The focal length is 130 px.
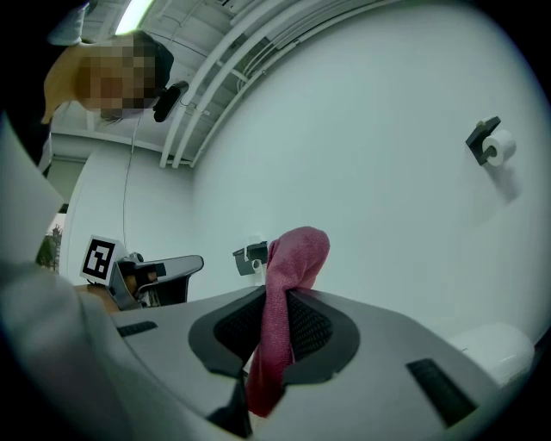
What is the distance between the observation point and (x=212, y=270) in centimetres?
107.0

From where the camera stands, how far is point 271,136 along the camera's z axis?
2.308ft

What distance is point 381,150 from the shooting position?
350 mm

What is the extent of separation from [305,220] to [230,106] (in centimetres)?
140.2

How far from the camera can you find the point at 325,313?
0.200 feet

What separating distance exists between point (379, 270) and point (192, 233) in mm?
1766

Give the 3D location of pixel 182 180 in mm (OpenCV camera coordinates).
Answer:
(-1365, -594, 1562)

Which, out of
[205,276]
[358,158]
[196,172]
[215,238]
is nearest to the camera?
[358,158]

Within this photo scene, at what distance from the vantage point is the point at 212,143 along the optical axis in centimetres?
133.5

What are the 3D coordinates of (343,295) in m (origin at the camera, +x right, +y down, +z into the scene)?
(0.236, 0.267, 0.406)

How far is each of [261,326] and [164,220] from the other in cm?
173.7

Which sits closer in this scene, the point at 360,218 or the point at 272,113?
the point at 360,218

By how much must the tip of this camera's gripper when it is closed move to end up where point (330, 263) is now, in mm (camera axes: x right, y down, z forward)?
(201, 99, 346)

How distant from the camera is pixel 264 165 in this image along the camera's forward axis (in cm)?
71.9

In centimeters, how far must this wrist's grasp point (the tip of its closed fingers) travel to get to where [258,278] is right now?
64.1

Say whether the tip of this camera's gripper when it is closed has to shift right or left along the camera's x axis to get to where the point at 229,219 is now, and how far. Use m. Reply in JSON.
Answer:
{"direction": "left", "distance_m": 0.345}

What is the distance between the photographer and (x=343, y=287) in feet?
1.344

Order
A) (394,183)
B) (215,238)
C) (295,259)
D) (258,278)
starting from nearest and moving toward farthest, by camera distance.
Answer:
(295,259) < (394,183) < (258,278) < (215,238)

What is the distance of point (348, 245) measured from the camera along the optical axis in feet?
1.370

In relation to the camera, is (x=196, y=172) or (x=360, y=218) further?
(x=196, y=172)

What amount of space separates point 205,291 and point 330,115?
1.725 metres

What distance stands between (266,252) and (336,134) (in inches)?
25.09

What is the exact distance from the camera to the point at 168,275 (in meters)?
0.144

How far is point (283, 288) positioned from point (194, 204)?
5.904 ft

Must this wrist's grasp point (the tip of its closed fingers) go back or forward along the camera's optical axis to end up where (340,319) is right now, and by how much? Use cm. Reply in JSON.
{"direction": "back", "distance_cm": 5.3}

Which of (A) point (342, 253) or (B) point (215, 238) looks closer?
(A) point (342, 253)

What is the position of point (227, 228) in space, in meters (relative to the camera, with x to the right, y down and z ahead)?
(-0.369, 0.049, 0.920)
